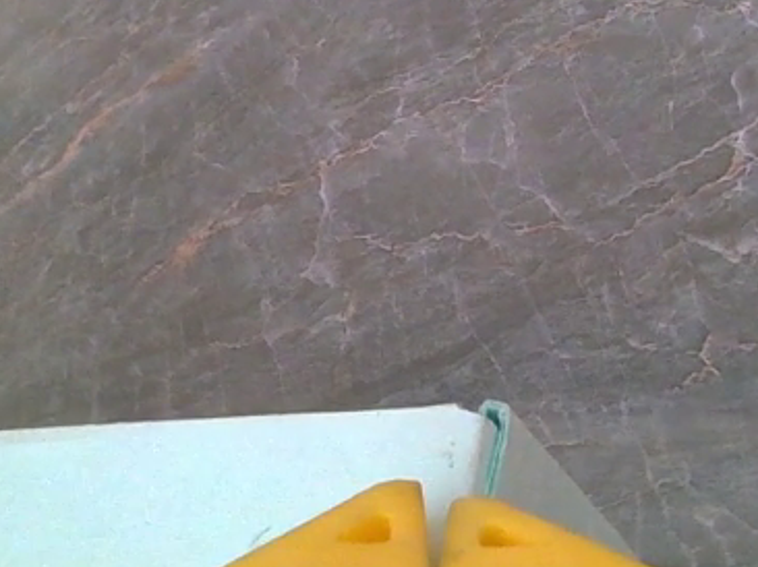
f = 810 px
> left or right to line up w/ the box near (139, 510)?
left
